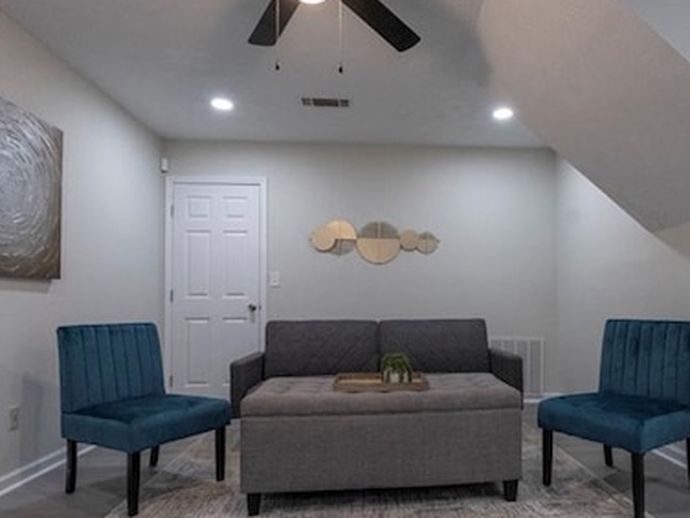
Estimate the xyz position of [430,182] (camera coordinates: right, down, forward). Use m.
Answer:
(0.84, -0.71, 4.67)

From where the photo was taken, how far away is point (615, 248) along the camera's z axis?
351cm

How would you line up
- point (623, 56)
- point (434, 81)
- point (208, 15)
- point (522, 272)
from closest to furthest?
point (623, 56)
point (208, 15)
point (434, 81)
point (522, 272)

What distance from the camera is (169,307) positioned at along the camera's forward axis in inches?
186

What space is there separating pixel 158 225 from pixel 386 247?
203 cm

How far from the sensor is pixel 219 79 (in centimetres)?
346

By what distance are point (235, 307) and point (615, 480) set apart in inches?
134

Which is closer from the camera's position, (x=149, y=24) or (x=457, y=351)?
(x=149, y=24)

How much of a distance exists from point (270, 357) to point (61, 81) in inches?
85.5

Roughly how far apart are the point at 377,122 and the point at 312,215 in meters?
1.09

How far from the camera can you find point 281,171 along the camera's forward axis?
4.76m

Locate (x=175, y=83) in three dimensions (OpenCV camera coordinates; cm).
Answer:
(-109, -115, 356)

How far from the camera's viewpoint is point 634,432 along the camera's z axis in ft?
6.66

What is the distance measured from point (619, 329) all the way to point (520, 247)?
76.0 inches

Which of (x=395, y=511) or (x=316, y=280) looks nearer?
(x=395, y=511)

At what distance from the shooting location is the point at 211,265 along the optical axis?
475 cm

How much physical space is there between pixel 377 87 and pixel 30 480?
3125 mm

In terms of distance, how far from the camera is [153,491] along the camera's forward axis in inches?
107

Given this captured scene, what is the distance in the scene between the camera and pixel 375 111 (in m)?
3.86

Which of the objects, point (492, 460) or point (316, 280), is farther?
point (316, 280)

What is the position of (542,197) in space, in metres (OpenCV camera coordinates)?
(1.93, -0.59, 4.61)

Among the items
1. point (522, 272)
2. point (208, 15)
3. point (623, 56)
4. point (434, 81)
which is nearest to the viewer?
point (623, 56)

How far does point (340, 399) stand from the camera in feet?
7.73
